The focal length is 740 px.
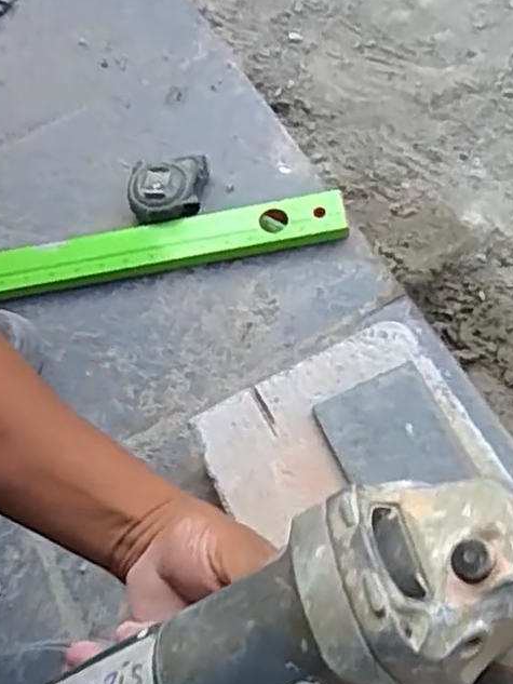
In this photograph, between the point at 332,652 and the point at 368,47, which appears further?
the point at 368,47

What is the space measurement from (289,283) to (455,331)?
19.6 cm

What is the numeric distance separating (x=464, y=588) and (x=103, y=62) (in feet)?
2.72

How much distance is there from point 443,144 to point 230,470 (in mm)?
495

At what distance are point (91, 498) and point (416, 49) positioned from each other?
0.73 m

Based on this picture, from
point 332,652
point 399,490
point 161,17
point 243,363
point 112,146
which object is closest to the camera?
point 332,652

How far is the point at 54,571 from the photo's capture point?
64.3 cm

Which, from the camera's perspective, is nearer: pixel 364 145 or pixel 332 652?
pixel 332 652

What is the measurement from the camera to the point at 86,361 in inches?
28.81

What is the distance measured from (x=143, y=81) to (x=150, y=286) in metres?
0.29

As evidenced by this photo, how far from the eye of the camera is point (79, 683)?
11.82 inches

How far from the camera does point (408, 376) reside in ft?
1.91

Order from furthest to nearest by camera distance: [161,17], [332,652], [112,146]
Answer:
[161,17] > [112,146] > [332,652]

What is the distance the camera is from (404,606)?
0.24 meters

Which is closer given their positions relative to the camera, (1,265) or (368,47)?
(1,265)

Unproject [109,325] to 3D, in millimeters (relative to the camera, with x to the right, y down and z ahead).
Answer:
(-145, -16, 743)

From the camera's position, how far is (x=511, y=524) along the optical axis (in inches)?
10.18

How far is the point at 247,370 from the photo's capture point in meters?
0.70

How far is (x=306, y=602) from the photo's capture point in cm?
25.6

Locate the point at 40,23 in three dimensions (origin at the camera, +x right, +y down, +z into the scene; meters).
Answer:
(-0.276, -0.408, 0.972)

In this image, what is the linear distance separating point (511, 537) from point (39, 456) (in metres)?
0.24

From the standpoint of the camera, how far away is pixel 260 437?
0.59 metres

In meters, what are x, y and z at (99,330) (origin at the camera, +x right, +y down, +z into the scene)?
(-0.155, -0.011, 0.743)
